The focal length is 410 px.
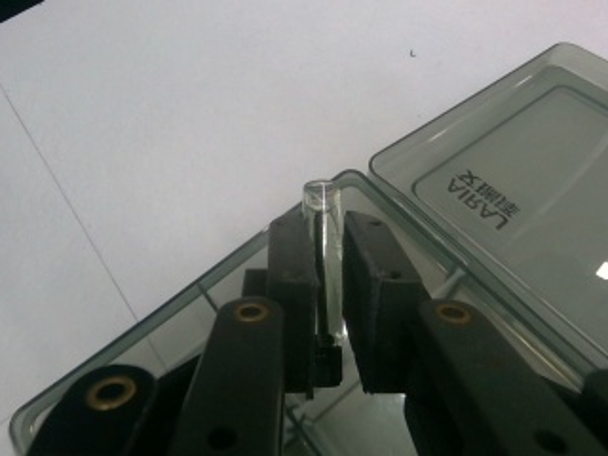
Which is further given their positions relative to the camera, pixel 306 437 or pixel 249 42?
pixel 249 42

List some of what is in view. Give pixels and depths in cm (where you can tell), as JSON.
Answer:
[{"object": "lid", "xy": [569, 219], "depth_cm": 17.0}, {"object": "small clear tube", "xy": [323, 244]}]

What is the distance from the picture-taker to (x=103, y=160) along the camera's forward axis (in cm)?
20.5

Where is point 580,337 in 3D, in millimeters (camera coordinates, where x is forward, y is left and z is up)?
(149, -98, -39)

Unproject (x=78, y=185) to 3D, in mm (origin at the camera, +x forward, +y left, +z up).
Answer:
(199, 111, 21)

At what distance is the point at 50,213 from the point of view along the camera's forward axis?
0.192 m

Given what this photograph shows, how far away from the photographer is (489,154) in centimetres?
18.7

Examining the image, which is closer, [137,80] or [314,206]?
[314,206]

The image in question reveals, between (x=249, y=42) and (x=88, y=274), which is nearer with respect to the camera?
(x=88, y=274)

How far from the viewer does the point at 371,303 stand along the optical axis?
0.075 m

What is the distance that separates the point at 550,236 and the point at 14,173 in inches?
9.92

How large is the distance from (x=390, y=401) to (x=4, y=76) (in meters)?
0.278

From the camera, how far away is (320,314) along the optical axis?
3.53 inches

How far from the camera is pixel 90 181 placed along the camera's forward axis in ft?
0.653

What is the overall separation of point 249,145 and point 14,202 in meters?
0.120

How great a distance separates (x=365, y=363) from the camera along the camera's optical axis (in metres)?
0.079

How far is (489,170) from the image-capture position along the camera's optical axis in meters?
0.183

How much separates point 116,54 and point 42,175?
0.293 feet
